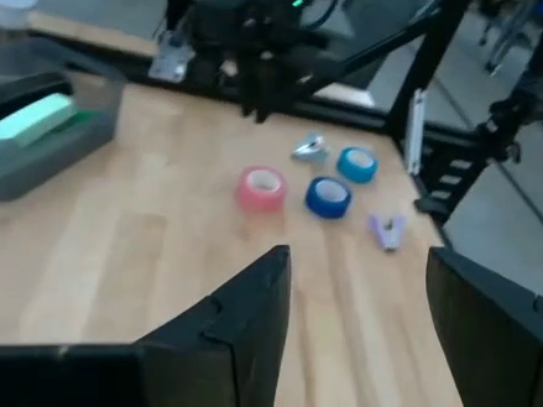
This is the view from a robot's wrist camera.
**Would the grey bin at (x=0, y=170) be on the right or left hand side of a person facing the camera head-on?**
Right

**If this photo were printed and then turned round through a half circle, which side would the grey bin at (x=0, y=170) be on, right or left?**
Right

